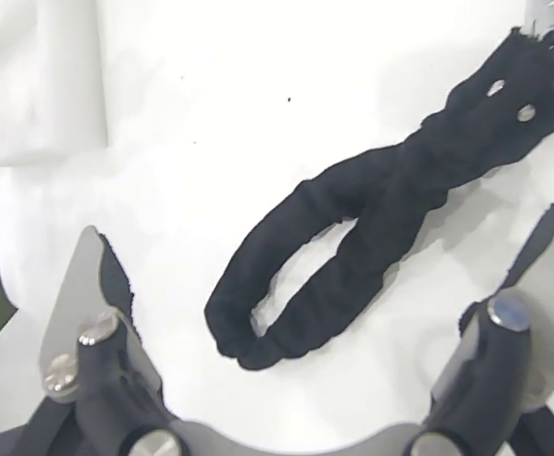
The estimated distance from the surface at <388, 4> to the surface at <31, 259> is 53.3 cm.
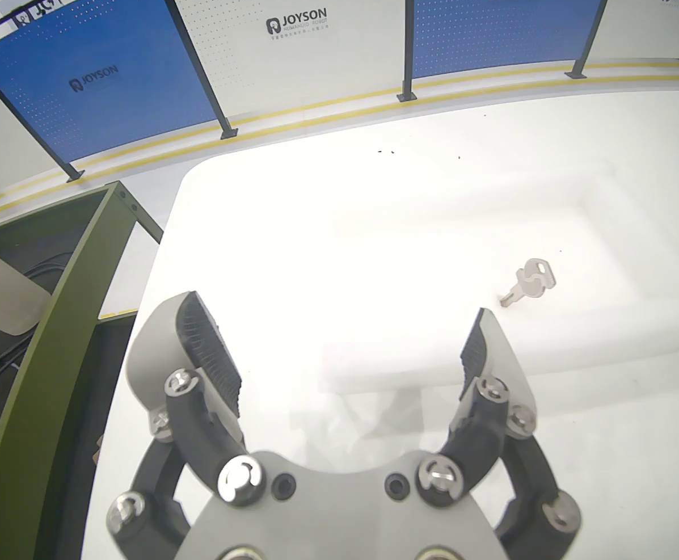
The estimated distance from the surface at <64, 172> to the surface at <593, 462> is 378.9 cm.
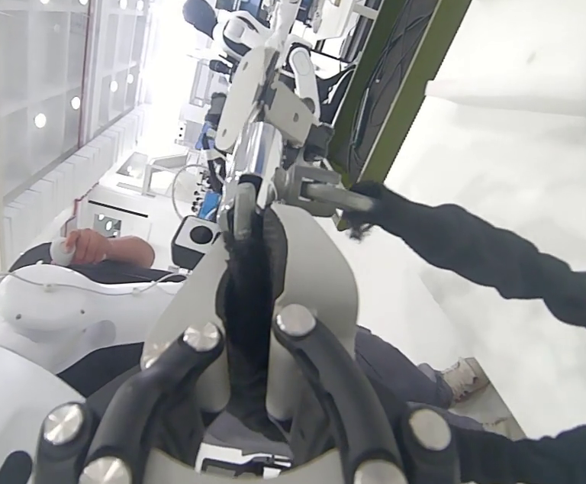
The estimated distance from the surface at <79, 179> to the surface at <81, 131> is 94.2 cm.
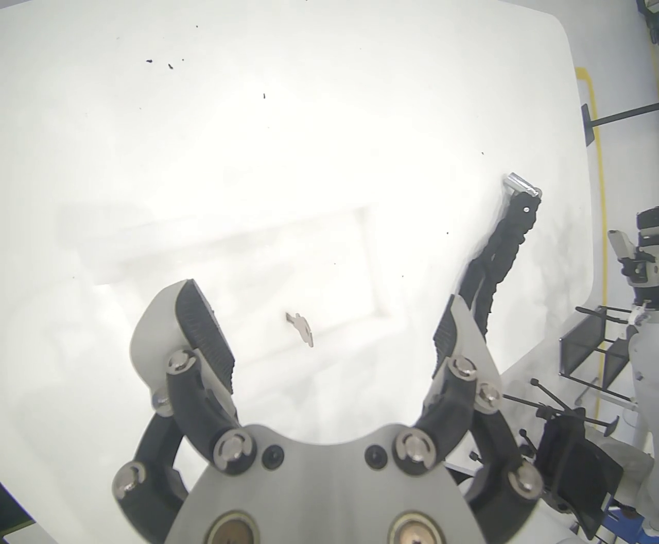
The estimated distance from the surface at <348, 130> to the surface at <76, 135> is 24.5 cm.
